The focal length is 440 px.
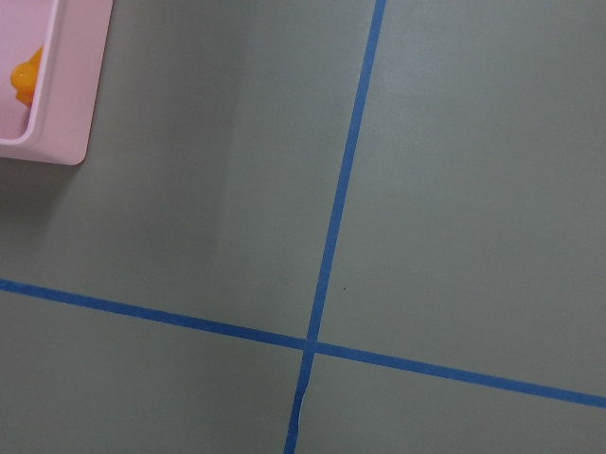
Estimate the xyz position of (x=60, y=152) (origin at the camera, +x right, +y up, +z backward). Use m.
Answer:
(-0.201, 0.060, -0.361)

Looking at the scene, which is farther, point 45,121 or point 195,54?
point 195,54

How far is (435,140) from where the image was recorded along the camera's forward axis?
1.390 ft

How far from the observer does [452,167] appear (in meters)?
0.421

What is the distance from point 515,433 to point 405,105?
1.058ft

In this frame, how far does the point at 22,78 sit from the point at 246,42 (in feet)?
0.644

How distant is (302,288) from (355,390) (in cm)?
10.4

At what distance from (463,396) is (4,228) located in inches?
17.55

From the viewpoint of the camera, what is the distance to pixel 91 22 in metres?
0.381

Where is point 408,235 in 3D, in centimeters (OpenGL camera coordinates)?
(9.8, -0.9, -41.3)

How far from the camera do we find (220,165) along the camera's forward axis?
41.2 cm

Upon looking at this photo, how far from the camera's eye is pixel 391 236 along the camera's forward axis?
0.412 metres

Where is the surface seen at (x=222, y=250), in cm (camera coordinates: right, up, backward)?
(-7.6, -2.3, -40.4)

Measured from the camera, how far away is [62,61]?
1.117 feet

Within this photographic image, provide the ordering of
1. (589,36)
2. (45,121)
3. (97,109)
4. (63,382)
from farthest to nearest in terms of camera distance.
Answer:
(589,36) → (97,109) → (63,382) → (45,121)

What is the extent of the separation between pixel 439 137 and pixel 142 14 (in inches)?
12.29

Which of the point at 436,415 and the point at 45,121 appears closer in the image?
the point at 45,121

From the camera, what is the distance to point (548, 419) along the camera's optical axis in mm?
401

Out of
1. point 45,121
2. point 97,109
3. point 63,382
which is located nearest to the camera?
point 45,121

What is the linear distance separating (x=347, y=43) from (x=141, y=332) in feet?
1.102

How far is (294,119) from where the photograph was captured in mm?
420

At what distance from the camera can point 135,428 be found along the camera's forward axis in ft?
1.260
